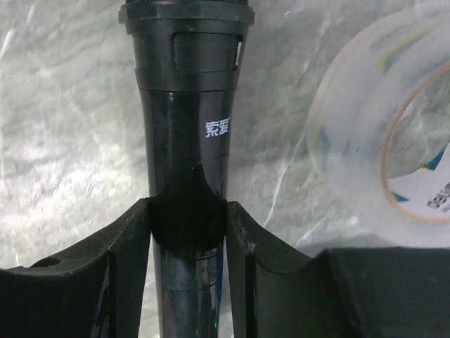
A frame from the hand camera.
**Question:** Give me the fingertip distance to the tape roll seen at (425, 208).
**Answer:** 118 millimetres

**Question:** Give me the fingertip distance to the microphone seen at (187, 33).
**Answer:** 80 millimetres

